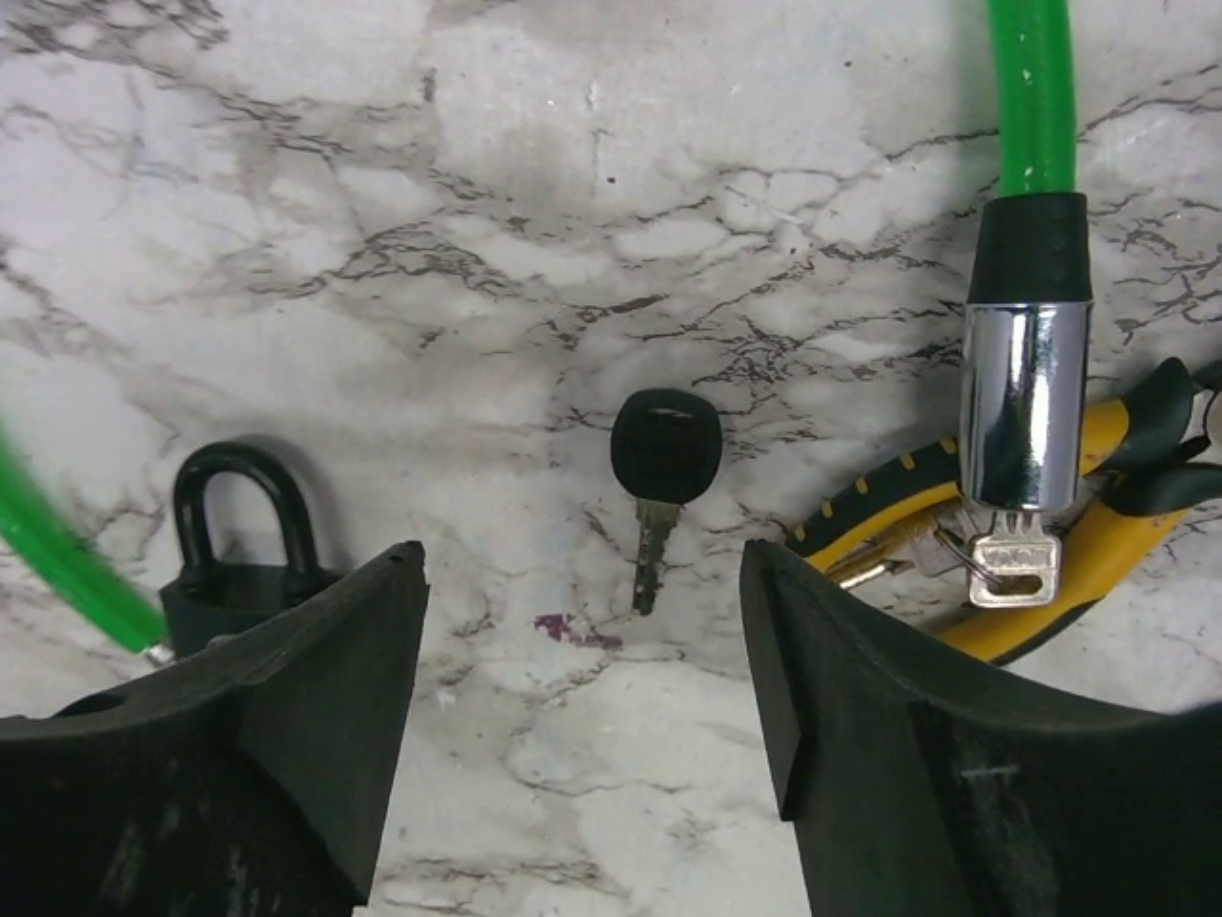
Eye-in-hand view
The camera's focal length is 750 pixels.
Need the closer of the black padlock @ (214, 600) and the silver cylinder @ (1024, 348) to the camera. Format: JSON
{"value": "silver cylinder"}
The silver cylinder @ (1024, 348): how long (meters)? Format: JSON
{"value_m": 0.038}
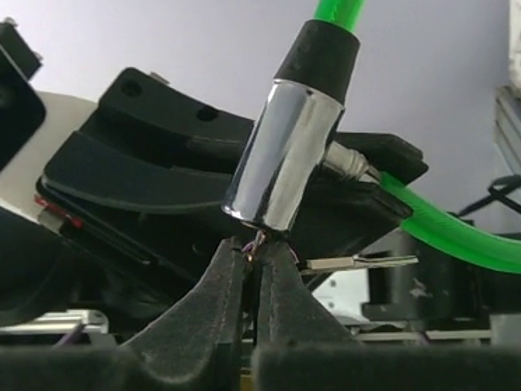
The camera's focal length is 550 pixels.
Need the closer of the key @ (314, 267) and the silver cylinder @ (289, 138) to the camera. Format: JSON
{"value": "silver cylinder"}
